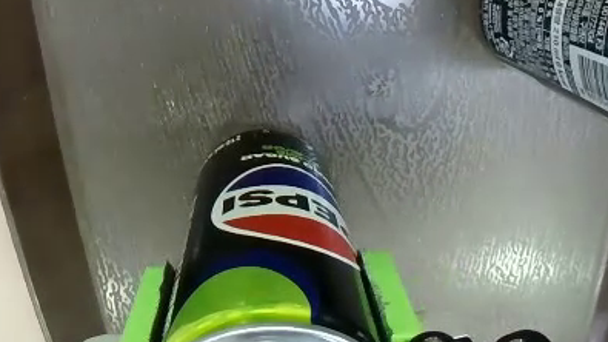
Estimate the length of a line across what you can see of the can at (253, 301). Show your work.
True span: about 4.4 cm
Edge pixels: (171, 301), (368, 301)
Span in pixels = 368 - 171 = 197 px
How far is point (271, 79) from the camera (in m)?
0.204
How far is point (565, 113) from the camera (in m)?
0.208
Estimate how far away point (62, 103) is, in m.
0.208
